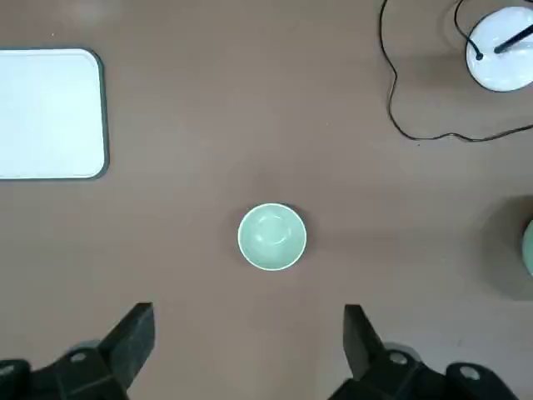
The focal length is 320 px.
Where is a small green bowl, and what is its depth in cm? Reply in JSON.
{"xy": [271, 235], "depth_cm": 61.2}
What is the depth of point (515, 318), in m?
0.62
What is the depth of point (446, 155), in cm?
59.3
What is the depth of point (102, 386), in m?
0.08
